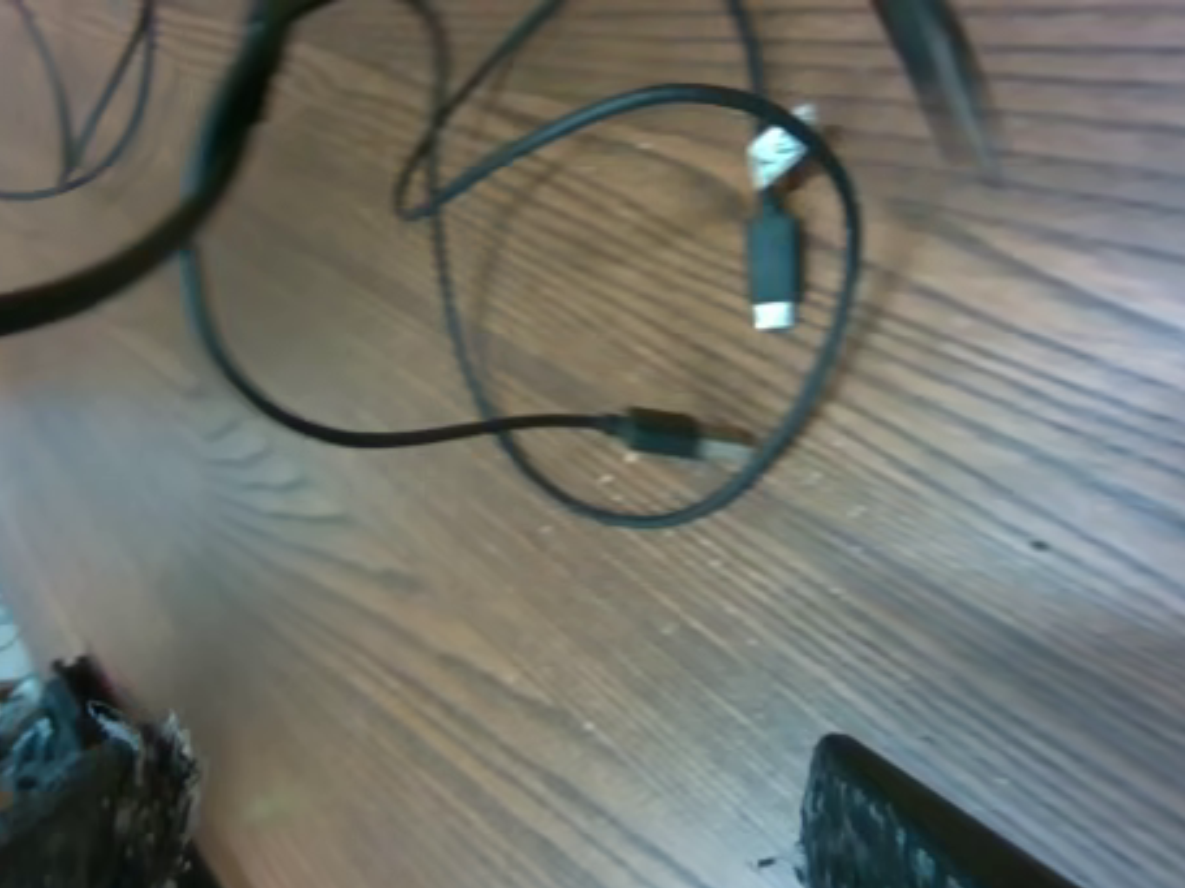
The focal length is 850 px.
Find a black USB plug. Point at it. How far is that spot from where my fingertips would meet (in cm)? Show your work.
Where the fingertips would meet: at (504, 775), depth: about 9.5 cm
Black USB plug: at (769, 233), depth: about 20.6 cm
Forward = object depth - fingertip depth = 20.6 - 9.5 = 11.1 cm
Right of the fingertips: about 6.5 cm
Down from the fingertips: about -9.2 cm
Straight-line distance = sqrt(forward^2 + right^2 + down^2) = sqrt(11.1^2 + 6.5^2 + (-9.2)^2) = 15.8 cm
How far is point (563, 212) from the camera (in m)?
0.259
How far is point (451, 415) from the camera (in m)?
0.292
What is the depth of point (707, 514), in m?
0.224
